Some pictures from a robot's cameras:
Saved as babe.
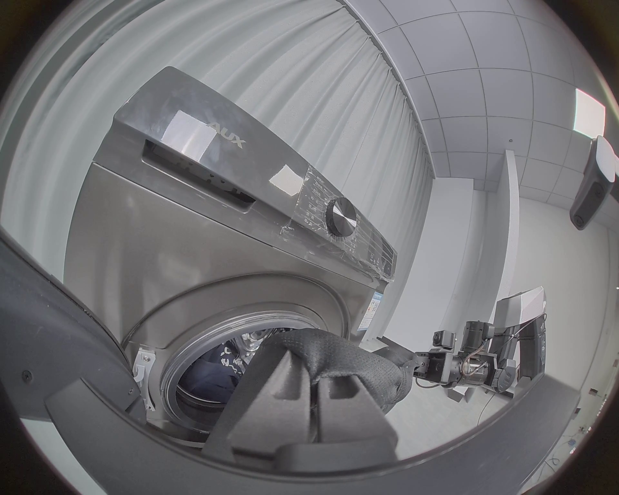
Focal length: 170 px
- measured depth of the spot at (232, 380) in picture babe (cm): 32.6
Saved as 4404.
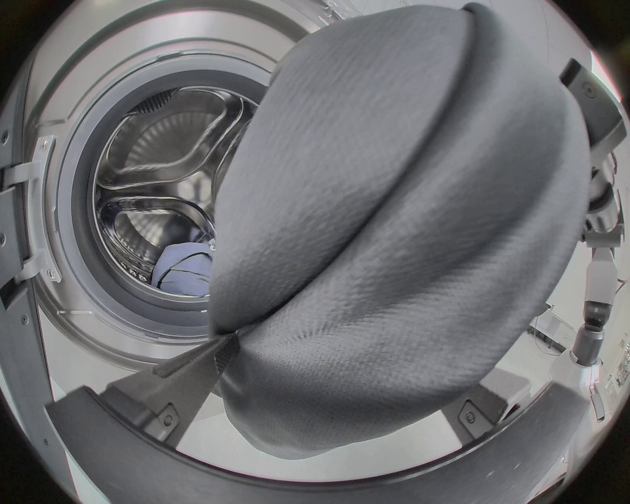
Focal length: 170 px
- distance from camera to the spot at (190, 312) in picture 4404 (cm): 20.3
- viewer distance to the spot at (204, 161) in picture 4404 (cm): 31.7
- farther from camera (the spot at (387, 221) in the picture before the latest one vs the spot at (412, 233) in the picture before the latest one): spot at (412, 233) in the picture before the latest one
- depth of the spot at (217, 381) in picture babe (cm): 30.0
